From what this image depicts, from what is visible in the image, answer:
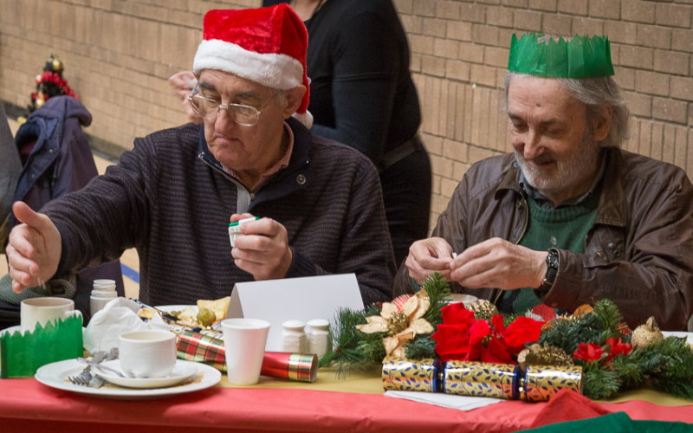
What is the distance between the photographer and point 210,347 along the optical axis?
415 cm

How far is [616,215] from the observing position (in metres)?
5.72

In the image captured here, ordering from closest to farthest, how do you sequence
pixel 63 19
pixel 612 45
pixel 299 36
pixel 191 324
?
pixel 191 324 < pixel 299 36 < pixel 612 45 < pixel 63 19

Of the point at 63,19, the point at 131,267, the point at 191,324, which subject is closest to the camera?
the point at 191,324

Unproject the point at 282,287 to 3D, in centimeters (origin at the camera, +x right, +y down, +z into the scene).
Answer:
(-14, 16, 445)

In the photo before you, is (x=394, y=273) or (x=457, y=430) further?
(x=394, y=273)

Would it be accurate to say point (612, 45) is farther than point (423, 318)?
Yes

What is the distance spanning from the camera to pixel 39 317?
13.6 feet

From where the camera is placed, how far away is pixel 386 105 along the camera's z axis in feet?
21.7

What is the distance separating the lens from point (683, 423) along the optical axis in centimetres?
337

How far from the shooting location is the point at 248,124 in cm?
546

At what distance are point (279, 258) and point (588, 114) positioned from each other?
4.08 ft

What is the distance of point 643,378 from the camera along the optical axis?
4.03m

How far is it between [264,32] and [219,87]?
28cm

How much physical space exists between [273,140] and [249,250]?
73cm

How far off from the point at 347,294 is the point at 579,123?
142 cm

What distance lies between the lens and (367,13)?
21.3ft

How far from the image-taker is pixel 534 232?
5.96m

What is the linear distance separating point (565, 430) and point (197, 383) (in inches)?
34.3

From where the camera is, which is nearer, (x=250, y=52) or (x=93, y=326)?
(x=93, y=326)

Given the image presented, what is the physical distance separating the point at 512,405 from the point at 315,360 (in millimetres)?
474

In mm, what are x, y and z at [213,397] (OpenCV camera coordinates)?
(-257, 350, 3801)

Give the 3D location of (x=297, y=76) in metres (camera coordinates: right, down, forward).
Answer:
(-0.14, -0.41, 5.73)
